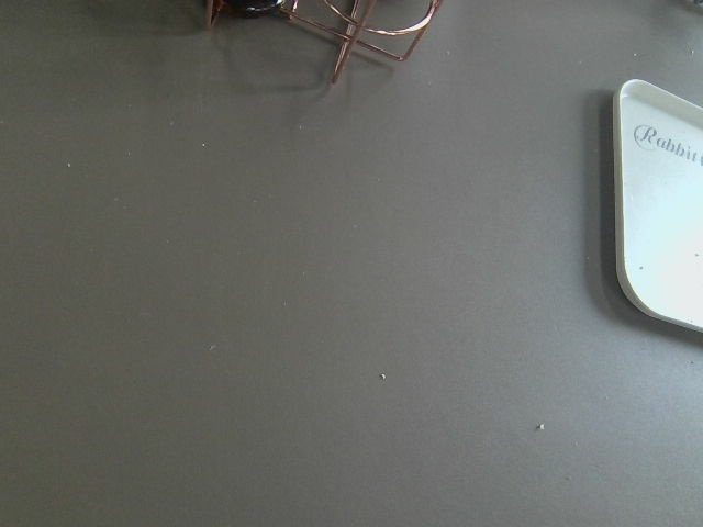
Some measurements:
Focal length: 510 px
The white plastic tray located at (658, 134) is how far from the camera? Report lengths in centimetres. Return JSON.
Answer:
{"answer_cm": 45.7}
